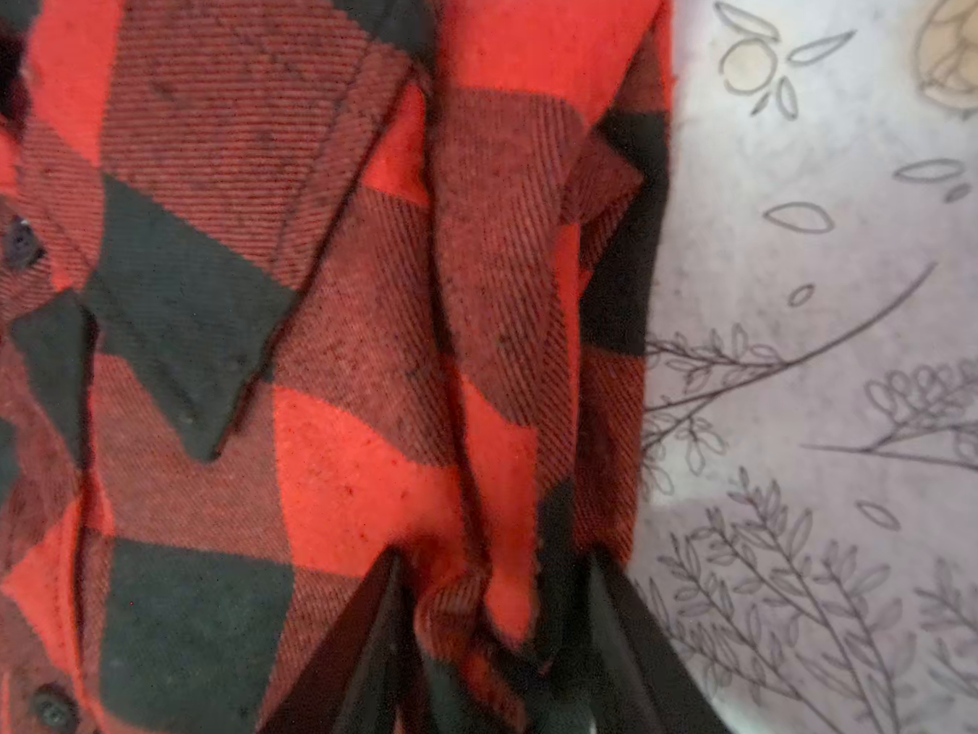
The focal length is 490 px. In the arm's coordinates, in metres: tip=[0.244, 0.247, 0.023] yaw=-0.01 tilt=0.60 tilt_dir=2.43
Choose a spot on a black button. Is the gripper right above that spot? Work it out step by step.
Black button: at (52, 706)
Going straight down, the gripper lands at: (492, 581)
Error right in the image ≈ -0.120 m
Error up in the image ≈ -0.055 m
Image right, in the arm's axes = (cos(yaw), sin(yaw)) = (cos(-0.01), sin(-0.01)) = (1.000, -0.010)
Image up, in the arm's axes = (-sin(yaw), cos(yaw)) = (0.010, 1.000)
Move = error right * image right + error up * image up = -0.120 * (1.000, -0.010) + (-0.055) * (0.010, 1.000) = (-0.121, -0.054) m
Goal = tip + move = (0.244, 0.247) + (-0.121, -0.054) = (0.123, 0.193) m
Length of the move = sqrt((-0.121)^2 + (-0.054)^2) = 0.133 m
Lined up (within 0.02 m)? 0.133 >= 0.02, so no
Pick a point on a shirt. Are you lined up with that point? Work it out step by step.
Shirt: at (240, 336)
Going straight down, the gripper lands at: (492, 581)
Error right in the image ≈ -0.042 m
Error up in the image ≈ 0.045 m
Image right, in the arm's axes = (cos(yaw), sin(yaw)) = (cos(-0.01), sin(-0.01)) = (1.000, -0.010)
Image up, in the arm's axes = (-sin(yaw), cos(yaw)) = (0.010, 1.000)
Move = error right * image right + error up * image up = -0.042 * (1.000, -0.010) + 0.045 * (0.010, 1.000) = (-0.042, 0.045) m
Goal = tip + move = (0.244, 0.247) + (-0.042, 0.045) = (0.202, 0.292) m
Length of the move = sqrt((-0.042)^2 + 0.045^2) = 0.062 m
Lined up (within 0.02 m)? 0.062 >= 0.02, so no
